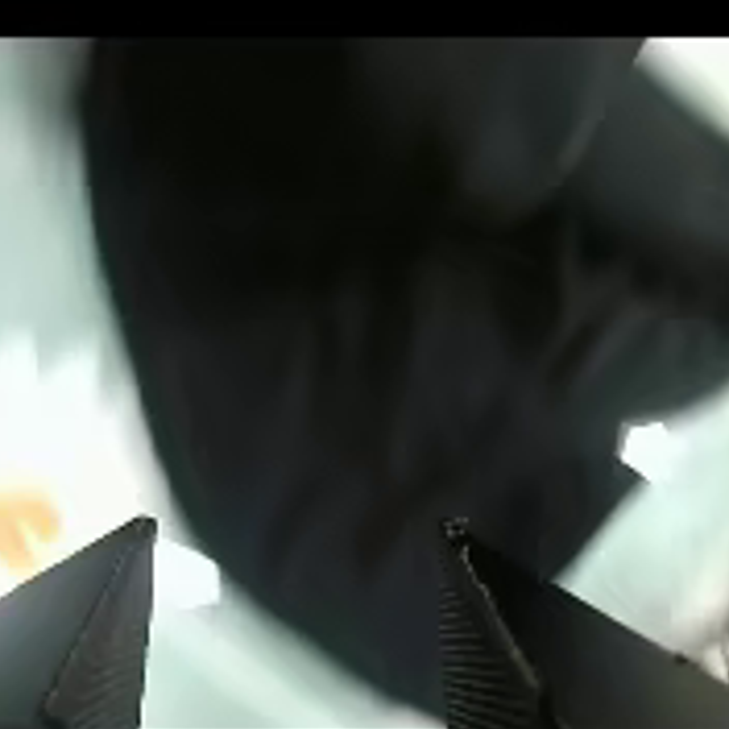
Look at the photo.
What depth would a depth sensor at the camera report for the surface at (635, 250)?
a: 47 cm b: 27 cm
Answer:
a
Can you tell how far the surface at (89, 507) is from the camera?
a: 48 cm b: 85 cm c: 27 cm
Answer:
c
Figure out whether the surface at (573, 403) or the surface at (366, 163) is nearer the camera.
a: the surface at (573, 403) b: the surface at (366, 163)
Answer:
b
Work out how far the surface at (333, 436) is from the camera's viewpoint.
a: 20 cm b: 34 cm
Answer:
b
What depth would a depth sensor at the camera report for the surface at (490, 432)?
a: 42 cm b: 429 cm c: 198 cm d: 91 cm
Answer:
a
